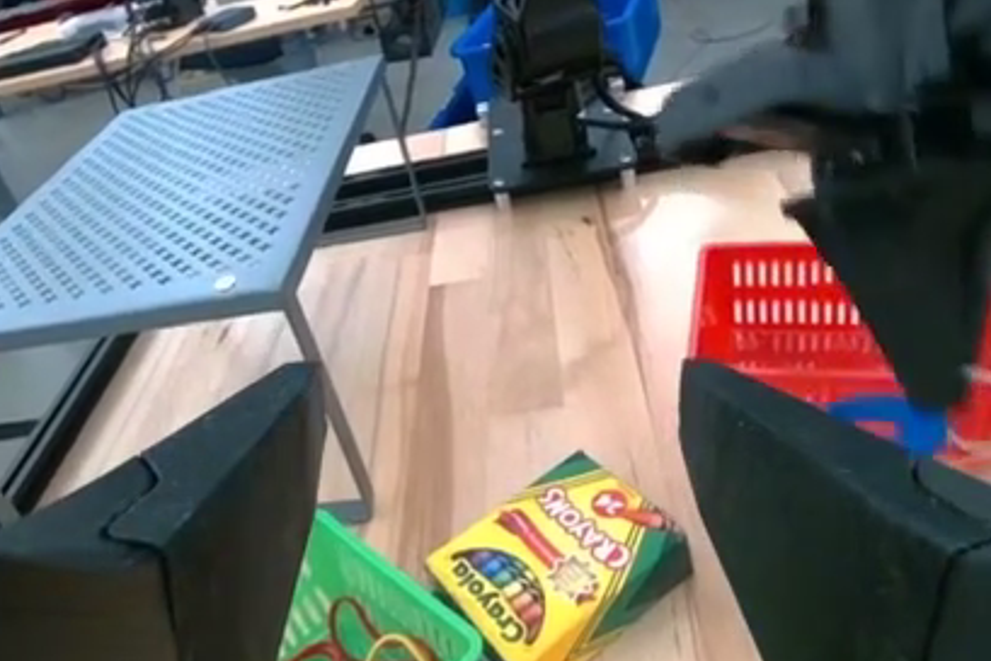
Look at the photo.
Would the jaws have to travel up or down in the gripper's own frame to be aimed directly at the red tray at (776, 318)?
down

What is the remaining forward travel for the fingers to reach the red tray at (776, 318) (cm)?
32.4

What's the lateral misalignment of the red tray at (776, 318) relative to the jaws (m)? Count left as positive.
-0.188

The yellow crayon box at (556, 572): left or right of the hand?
right

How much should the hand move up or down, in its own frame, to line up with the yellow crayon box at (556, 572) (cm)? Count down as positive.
18.7

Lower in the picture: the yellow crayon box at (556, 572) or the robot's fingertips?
the yellow crayon box at (556, 572)

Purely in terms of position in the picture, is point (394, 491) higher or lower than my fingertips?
lower

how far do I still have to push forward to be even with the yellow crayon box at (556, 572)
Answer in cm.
17.8

